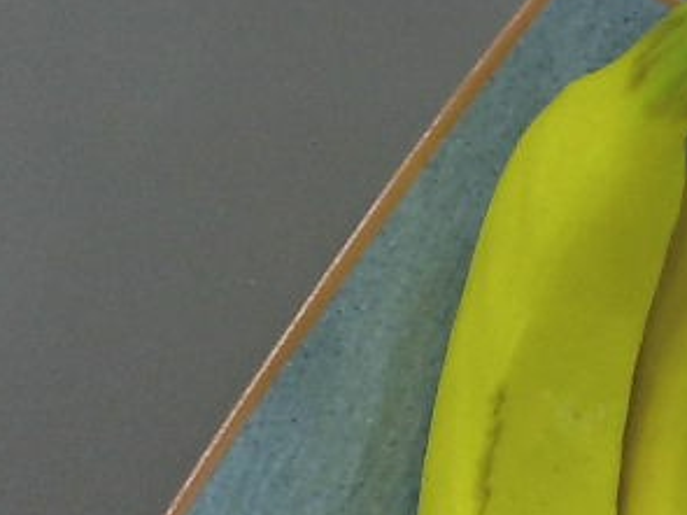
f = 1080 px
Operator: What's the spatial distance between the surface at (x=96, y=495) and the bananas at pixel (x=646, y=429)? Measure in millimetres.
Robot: 145 mm.
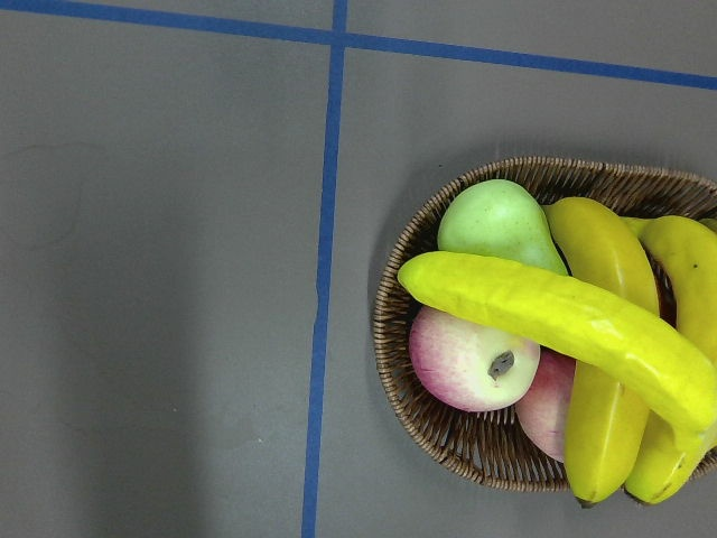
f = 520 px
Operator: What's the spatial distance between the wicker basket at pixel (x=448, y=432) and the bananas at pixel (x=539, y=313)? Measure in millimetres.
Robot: 140 mm.
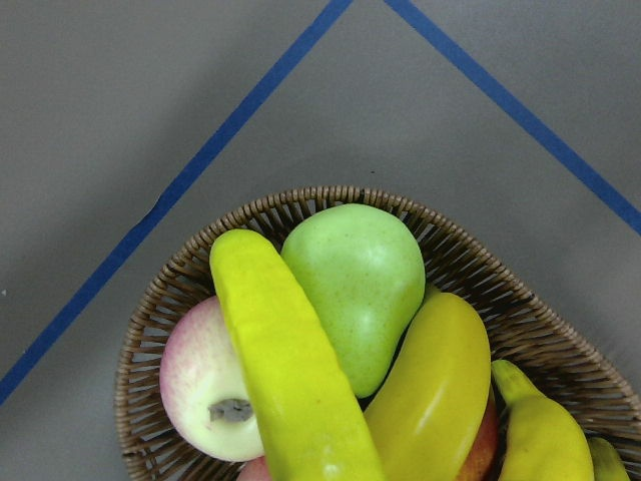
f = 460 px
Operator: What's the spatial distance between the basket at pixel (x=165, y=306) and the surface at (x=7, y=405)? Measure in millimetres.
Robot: 140 mm.
